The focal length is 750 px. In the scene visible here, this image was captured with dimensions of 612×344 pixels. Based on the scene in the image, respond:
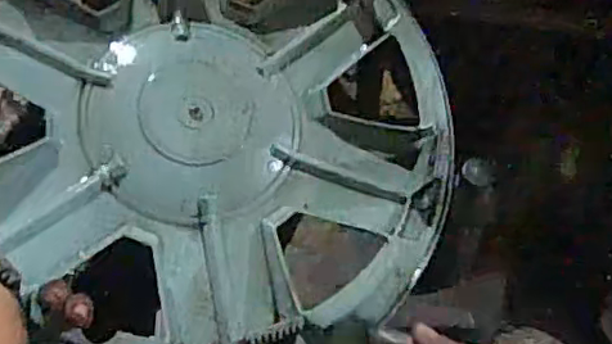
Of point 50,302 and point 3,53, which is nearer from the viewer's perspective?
point 50,302

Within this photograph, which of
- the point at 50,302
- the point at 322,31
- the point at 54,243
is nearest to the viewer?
the point at 50,302

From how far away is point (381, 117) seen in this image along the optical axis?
53.2 cm

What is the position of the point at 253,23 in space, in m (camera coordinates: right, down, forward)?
(-0.038, -0.109, 0.543)

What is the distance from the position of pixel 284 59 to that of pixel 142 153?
0.406 ft

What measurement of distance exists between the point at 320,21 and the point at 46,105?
0.666 feet

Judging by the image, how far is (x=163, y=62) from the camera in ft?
1.696

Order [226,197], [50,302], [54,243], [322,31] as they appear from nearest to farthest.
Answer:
[50,302] → [54,243] → [226,197] → [322,31]

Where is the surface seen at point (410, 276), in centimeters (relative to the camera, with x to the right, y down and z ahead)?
(6.8, 6.8, 49.8)

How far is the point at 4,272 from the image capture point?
0.393 meters

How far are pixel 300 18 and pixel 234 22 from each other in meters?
0.049

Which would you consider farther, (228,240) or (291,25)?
(291,25)

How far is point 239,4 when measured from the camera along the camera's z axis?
0.544 m

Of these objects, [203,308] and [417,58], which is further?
[417,58]

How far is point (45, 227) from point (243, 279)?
0.124 metres

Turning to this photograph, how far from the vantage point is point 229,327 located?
1.521 feet

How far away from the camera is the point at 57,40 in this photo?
0.497m

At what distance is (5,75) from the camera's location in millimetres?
471

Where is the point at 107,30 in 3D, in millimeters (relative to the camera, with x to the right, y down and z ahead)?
(-137, -98, 512)

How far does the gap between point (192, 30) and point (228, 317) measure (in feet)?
0.665

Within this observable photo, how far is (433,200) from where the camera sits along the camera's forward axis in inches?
20.19

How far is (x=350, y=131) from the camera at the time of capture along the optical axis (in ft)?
1.740

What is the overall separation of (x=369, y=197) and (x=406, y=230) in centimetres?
3.3
